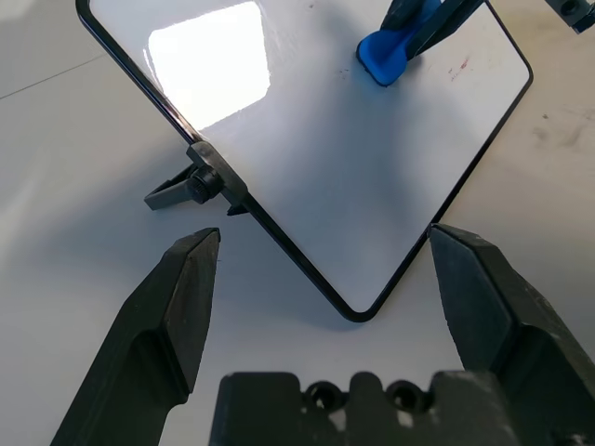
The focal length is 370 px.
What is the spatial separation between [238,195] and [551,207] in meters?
0.12

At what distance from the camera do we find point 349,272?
0.09 m

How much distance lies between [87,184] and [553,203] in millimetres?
166

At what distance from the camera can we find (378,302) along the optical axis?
9.4cm

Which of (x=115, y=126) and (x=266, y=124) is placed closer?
(x=266, y=124)

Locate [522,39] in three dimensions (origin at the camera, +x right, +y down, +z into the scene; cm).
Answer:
(11.2, -9.3, 18.0)

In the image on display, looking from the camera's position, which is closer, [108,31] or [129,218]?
[108,31]

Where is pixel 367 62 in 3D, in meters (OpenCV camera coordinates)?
(0.021, -0.048, 0.107)

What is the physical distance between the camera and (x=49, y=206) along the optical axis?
116 mm

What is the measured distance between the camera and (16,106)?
133 mm

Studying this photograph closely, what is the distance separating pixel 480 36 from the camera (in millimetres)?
149

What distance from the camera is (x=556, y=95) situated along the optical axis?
0.16m

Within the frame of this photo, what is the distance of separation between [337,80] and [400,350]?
82 millimetres

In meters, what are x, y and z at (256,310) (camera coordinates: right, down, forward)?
(-0.012, 0.025, 0.110)

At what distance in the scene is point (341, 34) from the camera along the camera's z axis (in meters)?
0.11

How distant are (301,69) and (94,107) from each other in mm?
86

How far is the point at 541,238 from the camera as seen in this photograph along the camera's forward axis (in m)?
0.13

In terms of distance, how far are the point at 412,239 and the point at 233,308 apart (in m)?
0.06

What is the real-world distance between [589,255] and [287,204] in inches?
4.53

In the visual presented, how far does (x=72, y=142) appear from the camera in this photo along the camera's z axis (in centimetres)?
12.8

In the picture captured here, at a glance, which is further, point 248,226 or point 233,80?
point 248,226
